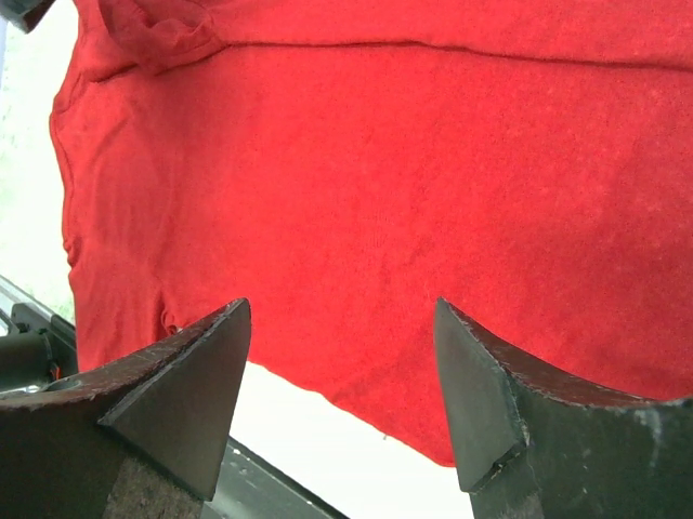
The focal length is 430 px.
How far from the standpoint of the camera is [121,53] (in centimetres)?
43.0

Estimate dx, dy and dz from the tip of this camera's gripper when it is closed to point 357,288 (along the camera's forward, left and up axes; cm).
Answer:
(14.6, -0.7, -0.3)

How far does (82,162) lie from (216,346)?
1.536ft

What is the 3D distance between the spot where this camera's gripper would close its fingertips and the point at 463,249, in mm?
132

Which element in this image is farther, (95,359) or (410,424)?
(95,359)

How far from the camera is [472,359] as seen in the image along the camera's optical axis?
97 millimetres

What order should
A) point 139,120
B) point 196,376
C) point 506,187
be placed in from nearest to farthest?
point 196,376 → point 506,187 → point 139,120

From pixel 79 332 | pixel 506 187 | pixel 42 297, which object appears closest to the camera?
pixel 506 187

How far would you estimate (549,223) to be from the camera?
0.768ft

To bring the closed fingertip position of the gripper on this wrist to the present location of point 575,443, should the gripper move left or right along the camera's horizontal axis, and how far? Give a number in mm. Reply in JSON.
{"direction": "right", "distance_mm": 33}

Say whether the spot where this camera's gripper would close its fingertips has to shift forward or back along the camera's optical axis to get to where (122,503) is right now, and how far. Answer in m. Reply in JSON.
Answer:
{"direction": "back", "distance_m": 0.076}

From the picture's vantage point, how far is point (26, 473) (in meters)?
0.05

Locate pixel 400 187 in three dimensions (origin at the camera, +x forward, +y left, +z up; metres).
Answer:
(0.279, -0.029, 0.046)

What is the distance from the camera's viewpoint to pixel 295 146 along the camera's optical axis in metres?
0.32

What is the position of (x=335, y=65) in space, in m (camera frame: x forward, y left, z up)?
(0.303, 0.014, 0.137)

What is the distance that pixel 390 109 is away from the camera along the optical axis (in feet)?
0.93

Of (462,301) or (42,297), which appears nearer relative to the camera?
(462,301)

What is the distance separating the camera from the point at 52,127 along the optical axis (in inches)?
19.98

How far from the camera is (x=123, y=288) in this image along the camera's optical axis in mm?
431

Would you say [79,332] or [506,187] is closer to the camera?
[506,187]

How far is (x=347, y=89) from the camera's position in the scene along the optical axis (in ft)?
0.98

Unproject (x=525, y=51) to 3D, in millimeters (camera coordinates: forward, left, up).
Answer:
(237, -96, 116)

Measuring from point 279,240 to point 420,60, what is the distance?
16.2cm

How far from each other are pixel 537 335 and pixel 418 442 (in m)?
0.10

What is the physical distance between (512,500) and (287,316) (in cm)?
26.2

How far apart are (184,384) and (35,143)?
611 millimetres
